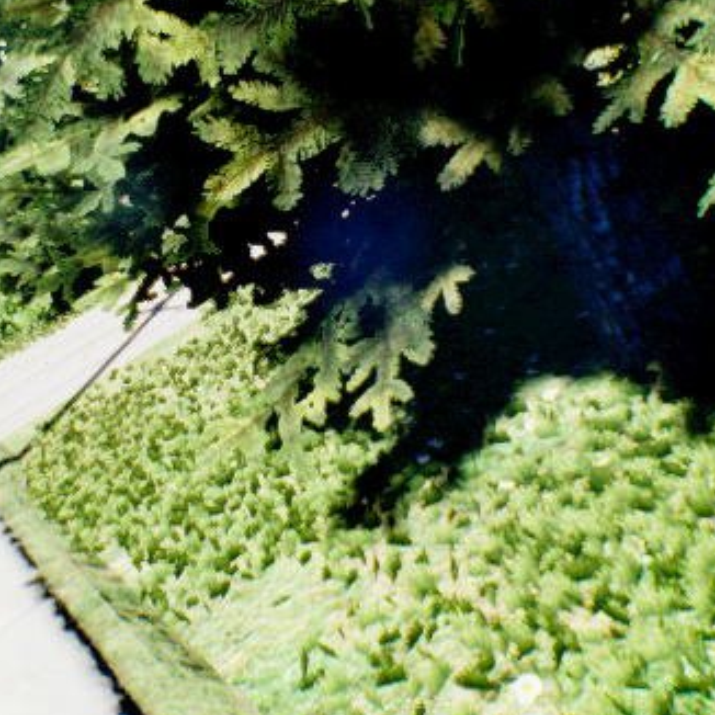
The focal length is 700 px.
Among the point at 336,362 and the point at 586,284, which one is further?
the point at 586,284

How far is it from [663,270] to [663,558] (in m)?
1.48

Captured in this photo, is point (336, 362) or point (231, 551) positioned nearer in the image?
point (336, 362)

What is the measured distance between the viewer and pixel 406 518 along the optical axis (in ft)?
11.8

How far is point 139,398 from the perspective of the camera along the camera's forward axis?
750cm

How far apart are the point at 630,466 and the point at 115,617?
2.48 m

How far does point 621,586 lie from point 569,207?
1.66 metres

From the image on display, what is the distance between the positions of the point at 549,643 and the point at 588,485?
2.52 feet

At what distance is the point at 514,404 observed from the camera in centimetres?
399

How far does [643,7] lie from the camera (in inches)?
77.1

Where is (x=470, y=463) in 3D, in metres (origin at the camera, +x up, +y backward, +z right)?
(-0.48, -3.79, 0.51)

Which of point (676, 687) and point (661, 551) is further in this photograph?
point (661, 551)

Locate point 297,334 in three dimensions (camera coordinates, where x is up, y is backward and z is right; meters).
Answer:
(0.26, -7.09, -0.64)

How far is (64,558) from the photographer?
14.8ft

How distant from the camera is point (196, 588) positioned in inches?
149

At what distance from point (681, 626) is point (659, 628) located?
0.45 ft

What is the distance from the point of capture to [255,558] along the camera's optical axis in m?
3.69

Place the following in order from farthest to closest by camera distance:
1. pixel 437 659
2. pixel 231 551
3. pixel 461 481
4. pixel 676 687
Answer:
1. pixel 231 551
2. pixel 461 481
3. pixel 437 659
4. pixel 676 687

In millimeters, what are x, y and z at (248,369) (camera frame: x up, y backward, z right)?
(-86, -6924, -1093)

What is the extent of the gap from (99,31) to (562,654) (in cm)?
233

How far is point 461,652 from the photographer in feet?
9.04

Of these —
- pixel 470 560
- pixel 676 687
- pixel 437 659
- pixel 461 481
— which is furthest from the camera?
pixel 461 481

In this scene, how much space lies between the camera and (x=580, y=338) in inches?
173
